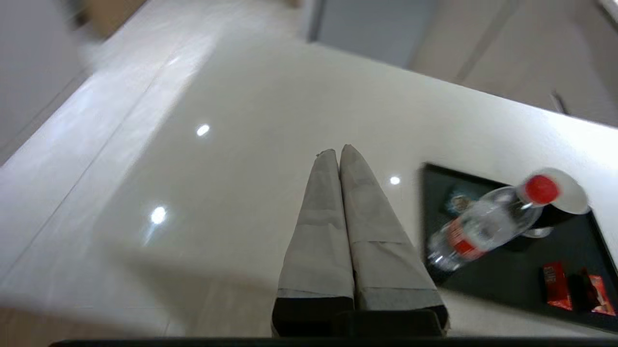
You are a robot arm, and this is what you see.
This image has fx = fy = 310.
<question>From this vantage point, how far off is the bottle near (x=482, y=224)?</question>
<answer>From the viewpoint of this photo, the bottle near (x=482, y=224) is 40.2 cm away.</answer>
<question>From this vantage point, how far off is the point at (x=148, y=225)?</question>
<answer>From the viewpoint of this photo, the point at (x=148, y=225) is 44.4 cm away.</answer>
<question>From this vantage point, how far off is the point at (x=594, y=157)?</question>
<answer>From the viewpoint of this photo, the point at (x=594, y=157) is 71.1 cm away.</answer>
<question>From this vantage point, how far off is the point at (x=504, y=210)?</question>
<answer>From the viewpoint of this photo, the point at (x=504, y=210) is 37.7 cm away.</answer>
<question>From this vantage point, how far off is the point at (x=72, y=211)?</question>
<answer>From the viewpoint of this photo, the point at (x=72, y=211) is 130.0 cm away.</answer>
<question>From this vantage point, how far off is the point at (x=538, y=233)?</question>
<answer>From the viewpoint of this photo, the point at (x=538, y=233) is 55.2 cm away.</answer>
